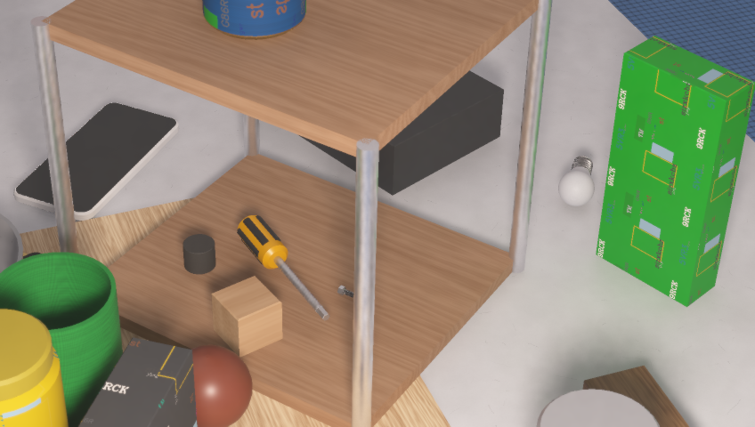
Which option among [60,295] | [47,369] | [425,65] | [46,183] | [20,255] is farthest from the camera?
[46,183]

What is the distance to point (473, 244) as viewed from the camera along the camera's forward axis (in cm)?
117.8

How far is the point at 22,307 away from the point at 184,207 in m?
0.225

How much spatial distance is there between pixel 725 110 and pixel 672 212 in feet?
0.337

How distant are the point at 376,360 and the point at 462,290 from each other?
0.100 meters

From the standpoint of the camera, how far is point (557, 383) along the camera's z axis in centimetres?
107.6

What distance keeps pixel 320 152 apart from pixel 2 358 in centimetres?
47.4

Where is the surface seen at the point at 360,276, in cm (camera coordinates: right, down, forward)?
(-1.0, 3.8, 93.2)

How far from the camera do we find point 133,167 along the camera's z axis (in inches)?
49.51

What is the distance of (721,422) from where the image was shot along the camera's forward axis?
1.049 m

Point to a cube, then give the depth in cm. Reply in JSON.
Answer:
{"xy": [247, 316], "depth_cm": 105.2}

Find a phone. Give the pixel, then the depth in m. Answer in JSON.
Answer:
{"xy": [101, 158], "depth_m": 1.266}

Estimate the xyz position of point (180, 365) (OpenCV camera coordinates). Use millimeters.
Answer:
(-119, 92, 930)

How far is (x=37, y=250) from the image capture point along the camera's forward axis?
1178 millimetres

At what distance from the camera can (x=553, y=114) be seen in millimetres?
1350

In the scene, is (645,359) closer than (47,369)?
No

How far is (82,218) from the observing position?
120.9cm

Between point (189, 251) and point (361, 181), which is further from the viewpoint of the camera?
point (189, 251)

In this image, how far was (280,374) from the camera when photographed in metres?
1.057
